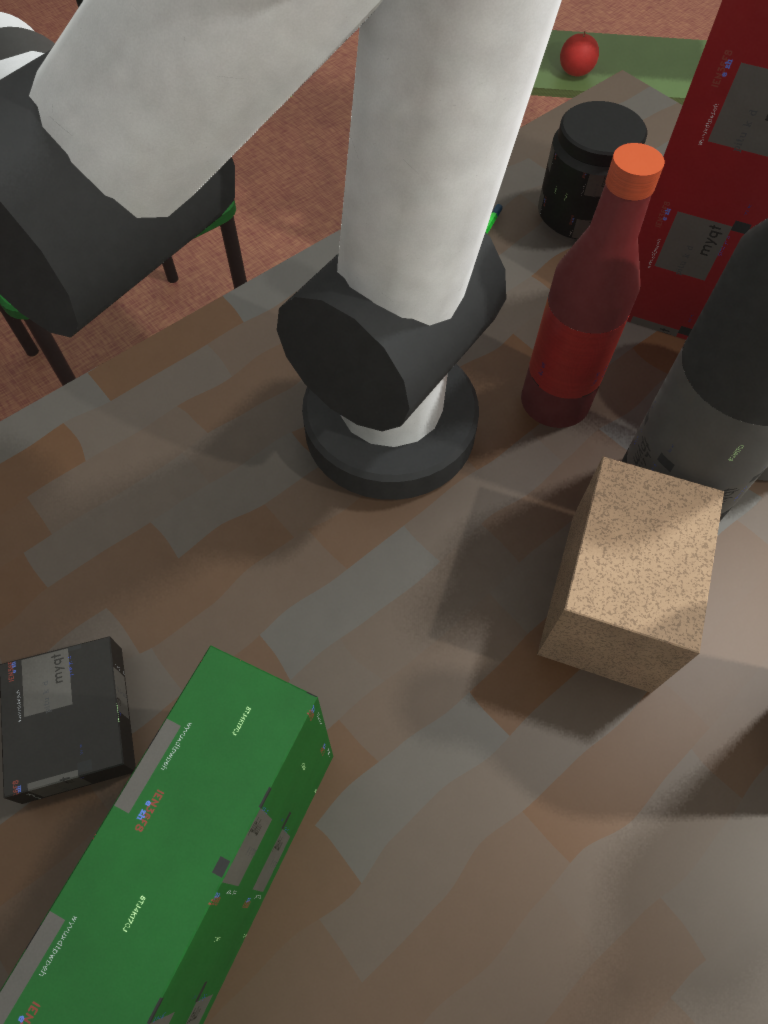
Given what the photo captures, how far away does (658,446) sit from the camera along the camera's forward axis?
19.86 inches

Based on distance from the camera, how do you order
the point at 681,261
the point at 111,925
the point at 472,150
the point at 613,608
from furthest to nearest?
the point at 681,261 → the point at 613,608 → the point at 472,150 → the point at 111,925

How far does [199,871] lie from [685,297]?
22.70 inches

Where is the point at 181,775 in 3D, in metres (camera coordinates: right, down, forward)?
(-0.094, 0.122, 0.340)

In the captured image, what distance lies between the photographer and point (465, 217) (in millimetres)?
379

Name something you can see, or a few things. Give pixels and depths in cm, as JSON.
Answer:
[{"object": "jar", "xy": [584, 162], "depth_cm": 66.3}, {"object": "bottle", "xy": [592, 295], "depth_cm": 49.8}]

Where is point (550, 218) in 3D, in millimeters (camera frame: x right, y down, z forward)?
(165, -291, 728)

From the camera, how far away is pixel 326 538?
1.873ft

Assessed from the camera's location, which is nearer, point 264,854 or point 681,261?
point 264,854

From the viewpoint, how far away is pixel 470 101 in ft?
1.033

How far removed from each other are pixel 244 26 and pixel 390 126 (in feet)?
0.261

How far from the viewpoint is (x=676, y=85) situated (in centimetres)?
142.7

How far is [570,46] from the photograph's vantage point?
54.66 inches

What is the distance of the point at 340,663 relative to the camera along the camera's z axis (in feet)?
1.715

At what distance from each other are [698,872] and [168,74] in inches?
20.41

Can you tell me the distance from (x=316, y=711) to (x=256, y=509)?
0.803 feet

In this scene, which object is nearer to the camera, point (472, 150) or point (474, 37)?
point (474, 37)

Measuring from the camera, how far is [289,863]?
460 millimetres
